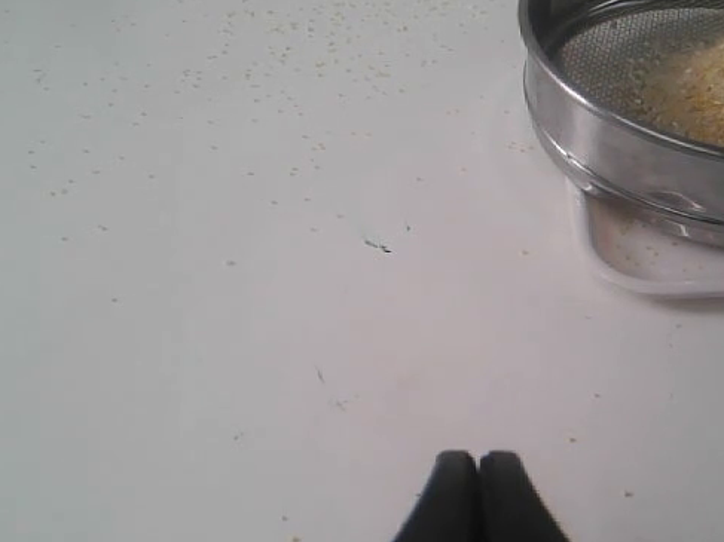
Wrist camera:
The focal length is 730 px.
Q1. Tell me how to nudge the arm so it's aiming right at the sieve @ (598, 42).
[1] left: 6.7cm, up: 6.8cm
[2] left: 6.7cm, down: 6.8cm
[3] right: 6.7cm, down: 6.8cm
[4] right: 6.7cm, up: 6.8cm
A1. 4

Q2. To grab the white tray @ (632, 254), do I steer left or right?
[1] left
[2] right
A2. 2

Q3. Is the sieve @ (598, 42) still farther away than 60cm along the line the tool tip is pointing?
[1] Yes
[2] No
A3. 2

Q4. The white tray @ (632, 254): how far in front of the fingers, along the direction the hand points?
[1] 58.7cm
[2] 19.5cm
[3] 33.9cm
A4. 2

